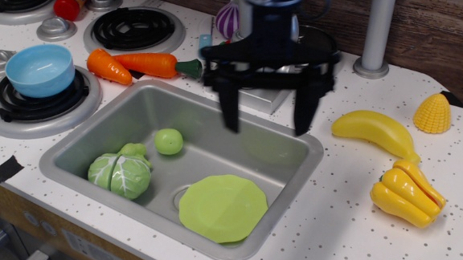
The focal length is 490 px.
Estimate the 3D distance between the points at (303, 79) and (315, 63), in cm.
1.6
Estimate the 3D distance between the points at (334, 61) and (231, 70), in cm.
7.6
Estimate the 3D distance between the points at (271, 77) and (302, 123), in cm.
4.5
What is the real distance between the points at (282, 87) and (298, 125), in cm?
3.4
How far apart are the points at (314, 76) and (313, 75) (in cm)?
0.2
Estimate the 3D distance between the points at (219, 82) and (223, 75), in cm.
0.5
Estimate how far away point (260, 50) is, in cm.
34.0
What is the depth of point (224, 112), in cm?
37.3
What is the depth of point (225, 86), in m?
0.356
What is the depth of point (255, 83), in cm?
36.6
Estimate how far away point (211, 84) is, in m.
0.366
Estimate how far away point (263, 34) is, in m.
0.331
